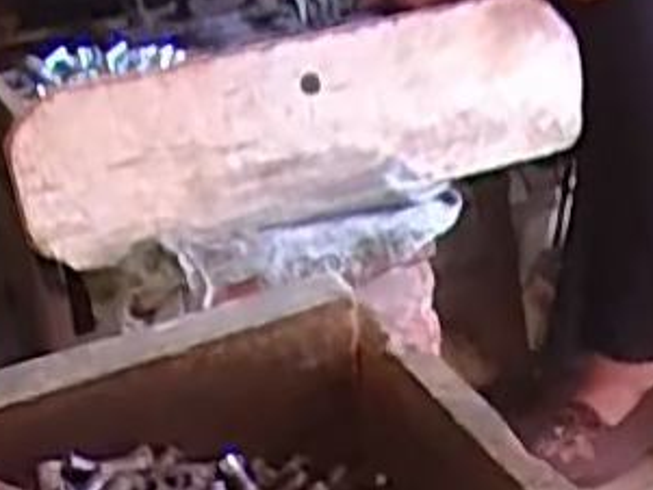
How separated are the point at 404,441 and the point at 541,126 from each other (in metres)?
0.589

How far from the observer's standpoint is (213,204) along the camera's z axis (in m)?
1.015

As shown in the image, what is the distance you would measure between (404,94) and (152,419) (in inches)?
21.86

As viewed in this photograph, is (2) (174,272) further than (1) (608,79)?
No

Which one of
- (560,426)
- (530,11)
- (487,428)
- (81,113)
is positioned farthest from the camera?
(560,426)

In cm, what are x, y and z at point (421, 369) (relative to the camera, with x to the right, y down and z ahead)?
(4.4, 5.7, 56.7)

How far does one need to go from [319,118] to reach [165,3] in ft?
1.428

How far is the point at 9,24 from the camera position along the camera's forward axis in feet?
5.142

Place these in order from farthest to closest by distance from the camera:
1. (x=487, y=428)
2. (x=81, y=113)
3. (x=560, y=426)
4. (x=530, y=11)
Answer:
1. (x=560, y=426)
2. (x=530, y=11)
3. (x=81, y=113)
4. (x=487, y=428)

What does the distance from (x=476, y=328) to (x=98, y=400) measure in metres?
0.953

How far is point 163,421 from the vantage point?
562 millimetres

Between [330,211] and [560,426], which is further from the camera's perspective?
[560,426]

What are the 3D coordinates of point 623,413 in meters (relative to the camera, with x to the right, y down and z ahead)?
(0.307, 0.174, 1.277)

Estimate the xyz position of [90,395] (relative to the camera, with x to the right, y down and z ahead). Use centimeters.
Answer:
(-10.4, 6.6, 54.2)

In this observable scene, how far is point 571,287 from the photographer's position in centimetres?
124.5

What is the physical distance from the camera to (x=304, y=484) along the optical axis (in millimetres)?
585

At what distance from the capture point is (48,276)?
1.017 m

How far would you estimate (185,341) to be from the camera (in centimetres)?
54.9

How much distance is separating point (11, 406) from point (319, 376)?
0.481 ft

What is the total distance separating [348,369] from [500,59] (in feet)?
1.768

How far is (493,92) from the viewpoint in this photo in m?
1.083

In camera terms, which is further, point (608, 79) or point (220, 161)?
point (608, 79)

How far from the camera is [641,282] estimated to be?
4.093 feet
